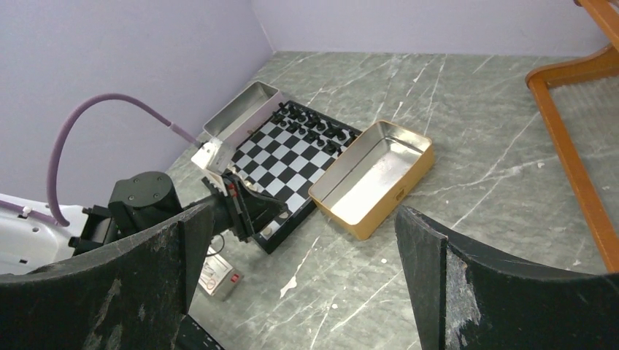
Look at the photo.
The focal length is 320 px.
Q1. how far left or right do the fingers have to go to be in line with the shallow metal tin seen at (364, 185)
Use m. Reply in plain English.
A1. Probably 0.090 m right.

